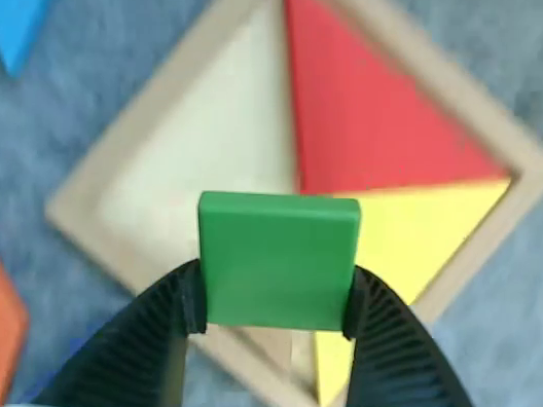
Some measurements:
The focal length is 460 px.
At what distance from the camera does the red triangle at (364,118) appear? Give it in mm. Reply in plain English. Roughly 150 mm.
Compare the green square at (279,253) with the yellow triangle at (405,232): which one is closer to the camera? Reply in plain English. The green square.
how far the green square at (279,253) from the red triangle at (364,118)
Give it in mm. Reply in plain English. roughly 65 mm
What's the distance to the square wooden tray at (87,191) from the camera position? Give it in mm. Reply in plain English. Close to 146 mm.
The spot at (26,276) is how far from the camera? Give it in mm. Reply in plain English. I'd estimate 156 mm.
